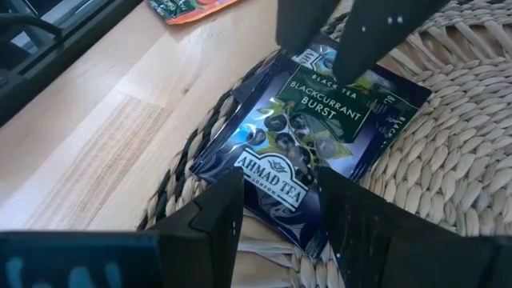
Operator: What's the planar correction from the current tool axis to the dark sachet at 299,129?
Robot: Right by 9 millimetres and up by 20 millimetres.
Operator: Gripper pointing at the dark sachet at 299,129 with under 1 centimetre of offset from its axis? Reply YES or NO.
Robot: NO.
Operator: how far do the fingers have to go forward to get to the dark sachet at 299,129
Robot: 19 millimetres.
